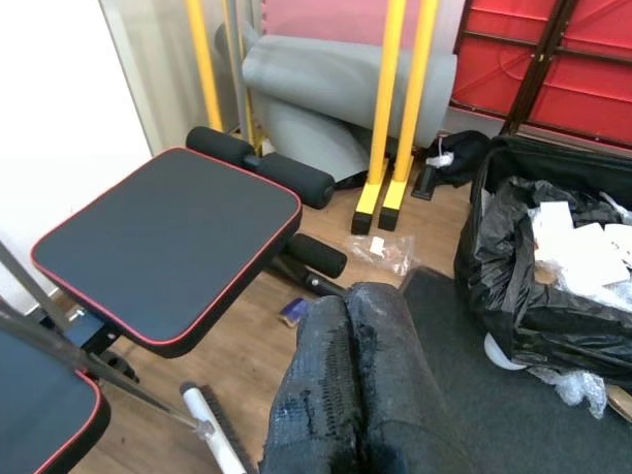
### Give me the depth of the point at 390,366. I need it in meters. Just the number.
0.070

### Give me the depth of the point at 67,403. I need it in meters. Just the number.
0.400

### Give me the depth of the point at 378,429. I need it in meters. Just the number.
0.064

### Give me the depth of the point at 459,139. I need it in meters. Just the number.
1.261

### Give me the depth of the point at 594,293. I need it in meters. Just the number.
0.811

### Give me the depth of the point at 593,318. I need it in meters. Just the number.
0.772

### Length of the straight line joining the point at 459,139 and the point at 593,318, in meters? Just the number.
0.670

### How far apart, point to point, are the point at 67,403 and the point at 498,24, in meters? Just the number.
1.174

